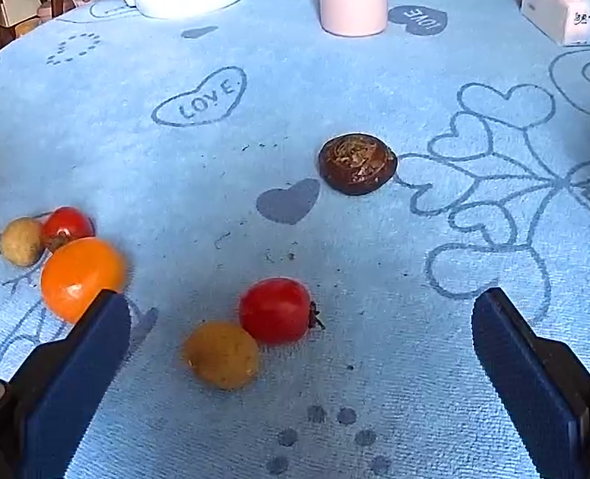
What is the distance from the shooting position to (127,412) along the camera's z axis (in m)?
0.17

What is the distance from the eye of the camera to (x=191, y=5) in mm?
437

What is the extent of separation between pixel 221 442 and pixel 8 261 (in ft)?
0.49

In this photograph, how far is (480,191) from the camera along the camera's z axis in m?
0.24

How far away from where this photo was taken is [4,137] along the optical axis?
0.30m

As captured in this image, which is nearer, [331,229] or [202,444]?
[202,444]

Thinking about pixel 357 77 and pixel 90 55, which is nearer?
pixel 357 77

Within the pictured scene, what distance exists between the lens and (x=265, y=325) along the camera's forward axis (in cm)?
17.8

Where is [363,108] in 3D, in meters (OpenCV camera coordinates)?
(0.047, -0.088, 0.305)

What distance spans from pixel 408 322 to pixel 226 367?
78 millimetres

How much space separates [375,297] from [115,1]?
49.0 centimetres

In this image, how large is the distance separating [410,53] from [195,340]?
0.960 feet

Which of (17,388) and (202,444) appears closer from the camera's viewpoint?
(17,388)

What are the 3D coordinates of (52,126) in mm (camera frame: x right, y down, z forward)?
(-184, -79, 311)

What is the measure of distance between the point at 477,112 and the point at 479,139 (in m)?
0.03

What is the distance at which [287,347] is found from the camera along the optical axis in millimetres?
189

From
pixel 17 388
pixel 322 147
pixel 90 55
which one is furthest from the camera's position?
pixel 90 55

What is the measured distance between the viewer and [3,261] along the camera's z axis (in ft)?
0.74

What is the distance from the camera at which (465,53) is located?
0.35 m

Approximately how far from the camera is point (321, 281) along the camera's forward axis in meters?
0.21

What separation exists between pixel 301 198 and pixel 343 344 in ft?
0.30

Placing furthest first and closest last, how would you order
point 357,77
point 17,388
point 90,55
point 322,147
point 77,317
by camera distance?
point 90,55
point 357,77
point 322,147
point 77,317
point 17,388

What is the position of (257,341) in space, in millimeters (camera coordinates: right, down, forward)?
(-15, 41, 184)
